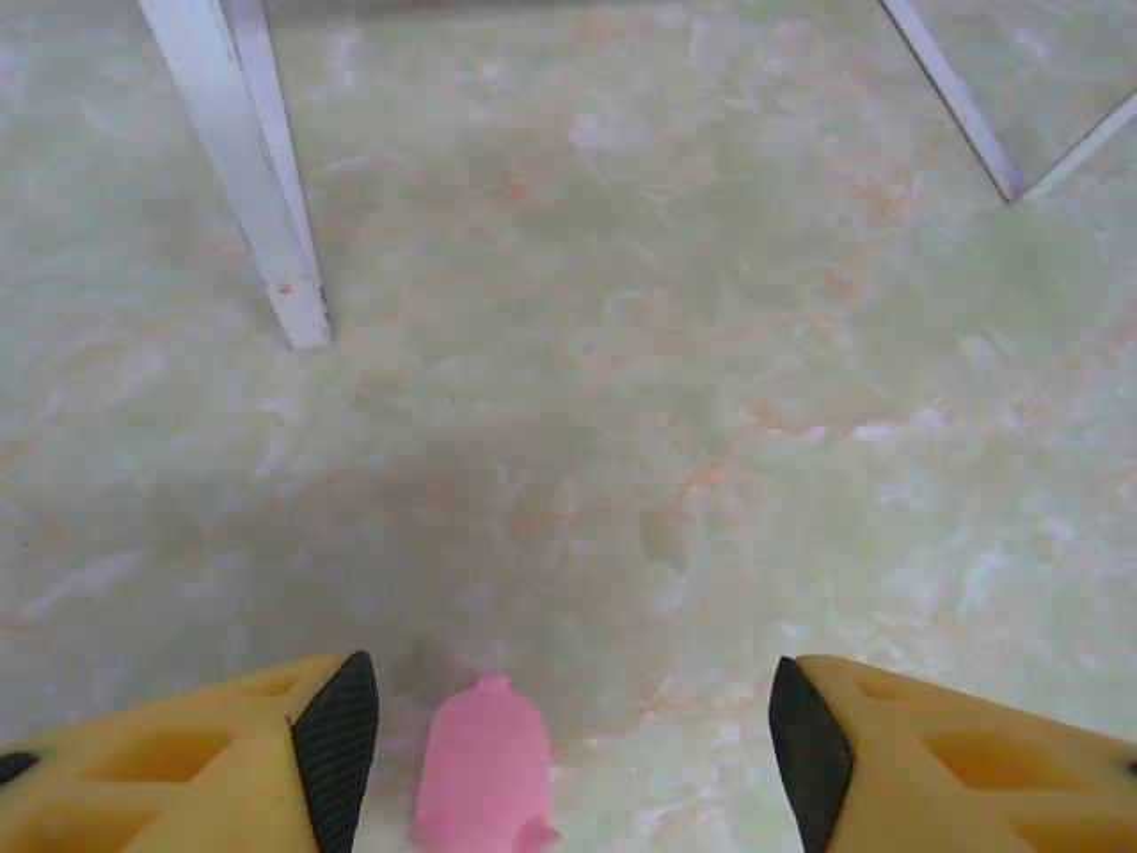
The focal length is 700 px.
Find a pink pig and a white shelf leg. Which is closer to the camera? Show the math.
Pink pig: at (487, 786), depth: about 15.2 cm
White shelf leg: at (226, 80), depth: about 12.6 cm
Comparison: 12.6 < 15.2
Answer: white shelf leg
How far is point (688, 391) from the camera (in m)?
0.23
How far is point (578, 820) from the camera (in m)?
0.17
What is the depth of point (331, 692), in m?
0.08
